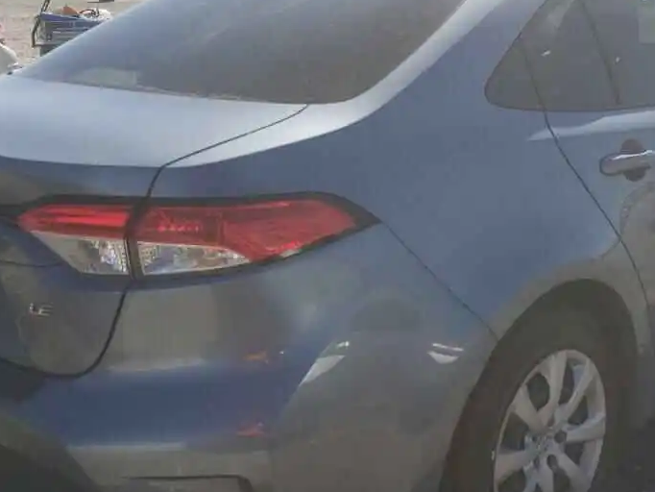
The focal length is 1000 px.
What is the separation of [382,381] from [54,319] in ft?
2.25

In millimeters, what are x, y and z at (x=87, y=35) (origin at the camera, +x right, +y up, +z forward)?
(-742, 656, 3171)

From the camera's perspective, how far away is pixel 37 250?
2.09m

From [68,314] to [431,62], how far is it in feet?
3.33

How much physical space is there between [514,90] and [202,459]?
1212 mm

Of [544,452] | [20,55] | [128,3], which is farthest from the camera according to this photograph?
[128,3]

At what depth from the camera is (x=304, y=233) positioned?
2.02 metres

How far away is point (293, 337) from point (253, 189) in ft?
0.99

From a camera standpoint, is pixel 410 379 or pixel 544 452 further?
pixel 544 452

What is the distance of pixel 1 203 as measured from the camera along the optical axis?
7.12ft

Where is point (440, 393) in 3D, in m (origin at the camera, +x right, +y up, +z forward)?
(0.25, -0.32, 2.19)

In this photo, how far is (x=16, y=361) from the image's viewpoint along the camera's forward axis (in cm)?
219

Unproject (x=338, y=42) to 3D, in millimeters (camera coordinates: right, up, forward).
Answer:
(29, 517, 2547)

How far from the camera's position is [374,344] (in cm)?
207

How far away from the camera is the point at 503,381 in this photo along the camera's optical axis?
234 centimetres

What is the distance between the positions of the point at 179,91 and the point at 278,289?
747mm

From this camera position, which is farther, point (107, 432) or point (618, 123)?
point (618, 123)

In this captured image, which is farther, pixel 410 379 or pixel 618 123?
pixel 618 123

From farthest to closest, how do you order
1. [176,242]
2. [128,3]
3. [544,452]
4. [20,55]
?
[128,3]
[20,55]
[544,452]
[176,242]

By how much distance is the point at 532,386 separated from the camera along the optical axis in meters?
2.51

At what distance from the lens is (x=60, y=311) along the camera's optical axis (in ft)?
6.80

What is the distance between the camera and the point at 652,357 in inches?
113

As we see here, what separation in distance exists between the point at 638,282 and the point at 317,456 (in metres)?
1.16
